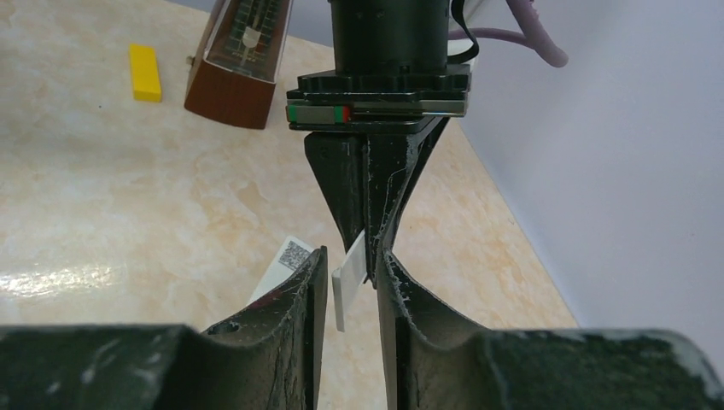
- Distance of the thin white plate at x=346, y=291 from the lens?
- 6.1 in
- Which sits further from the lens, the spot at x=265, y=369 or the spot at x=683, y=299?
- the spot at x=683, y=299
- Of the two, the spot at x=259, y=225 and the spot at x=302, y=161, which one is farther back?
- the spot at x=302, y=161
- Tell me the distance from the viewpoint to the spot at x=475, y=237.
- 21.7 in
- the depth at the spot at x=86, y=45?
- 15.4 in
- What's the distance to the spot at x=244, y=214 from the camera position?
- 14.7 in
